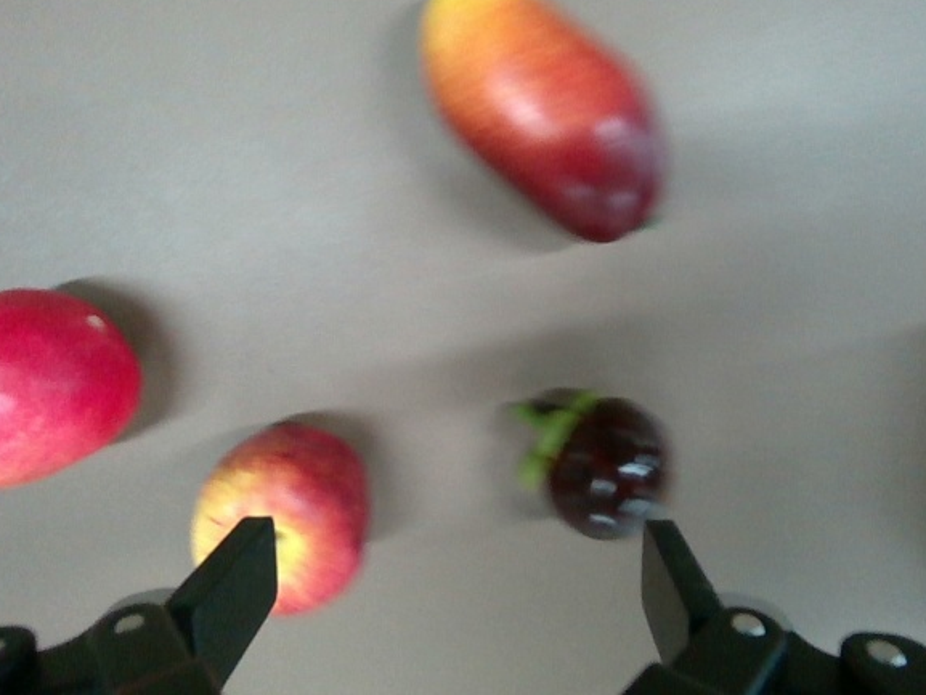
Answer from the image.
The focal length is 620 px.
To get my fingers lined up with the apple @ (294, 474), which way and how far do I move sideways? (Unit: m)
0.069 to the left
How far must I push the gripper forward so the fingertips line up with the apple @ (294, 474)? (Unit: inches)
3.0
